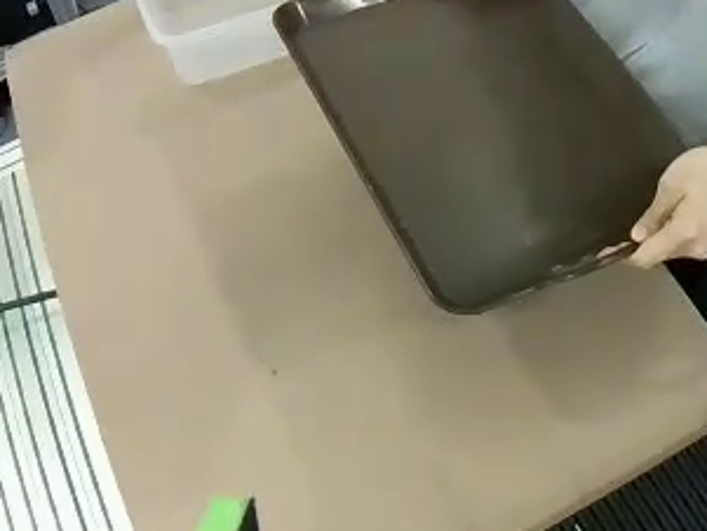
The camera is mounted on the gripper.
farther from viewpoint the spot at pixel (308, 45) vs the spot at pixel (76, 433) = The spot at pixel (76, 433)
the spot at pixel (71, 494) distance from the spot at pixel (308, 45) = 56 cm
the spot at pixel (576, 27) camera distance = 80 cm
